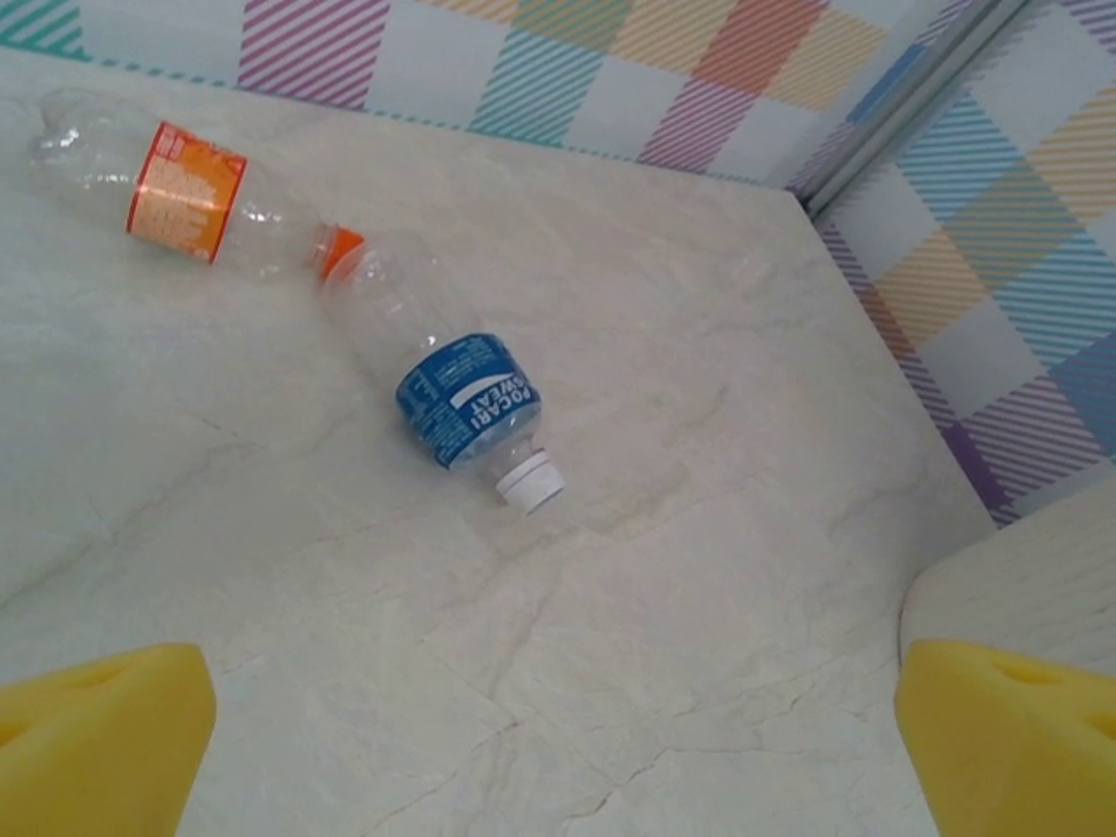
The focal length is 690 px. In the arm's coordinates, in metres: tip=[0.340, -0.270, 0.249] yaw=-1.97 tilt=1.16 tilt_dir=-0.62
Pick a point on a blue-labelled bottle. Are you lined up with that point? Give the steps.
Blue-labelled bottle: pixel (462, 401)
Spot straight below the gripper: below the image
Gap right in the image: about 0.038 m
Gap up in the image: about 0.181 m
Image right, in the arm's axes = (cos(yaw), sin(yaw)) = (cos(-1.97), sin(-1.97)) = (-0.389, -0.921)
Image up, in the arm's axes = (-sin(yaw), cos(yaw)) = (0.921, -0.389)
Move = gap right * image right + gap up * image up = 0.038 * (-0.389, -0.921) + 0.181 * (0.921, -0.389) = (0.152, -0.105) m
Goal = tip + move = (0.340, -0.270) + (0.152, -0.105) = (0.492, -0.375) m
Distance to move = sqrt(0.152^2 + (-0.105)^2) = 0.185 m
Lined up (within 0.02 m)? 0.185 >= 0.02, so no
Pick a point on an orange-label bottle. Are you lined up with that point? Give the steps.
Orange-label bottle: pixel (183, 183)
Spot straight below the gripper: below the image
Gap right in the image: about -0.113 m
Gap up in the image: about 0.263 m
Image right, in the arm's axes = (cos(yaw), sin(yaw)) = (cos(-1.97), sin(-1.97)) = (-0.389, -0.921)
Image up, in the arm's axes = (-sin(yaw), cos(yaw)) = (0.921, -0.389)
Move = gap right * image right + gap up * image up = -0.113 * (-0.389, -0.921) + 0.263 * (0.921, -0.389) = (0.286, 0.002) m
Goal = tip + move = (0.340, -0.270) + (0.286, 0.002) = (0.626, -0.268) m
Distance to move = sqrt(0.286^2 + 0.002^2) = 0.286 m
Lined up (within 0.02 m)? 0.286 >= 0.02, so no
